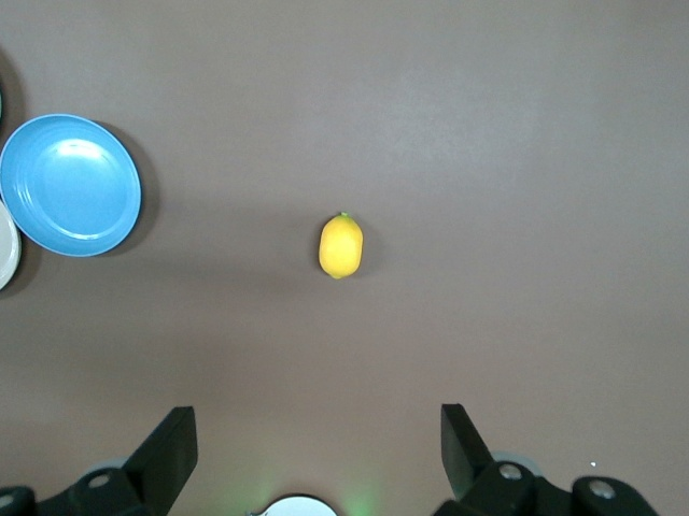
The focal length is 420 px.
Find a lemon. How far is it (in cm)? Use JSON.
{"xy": [341, 245], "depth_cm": 55.9}
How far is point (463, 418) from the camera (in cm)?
13.5
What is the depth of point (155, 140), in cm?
59.2
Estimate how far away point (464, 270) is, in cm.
62.6
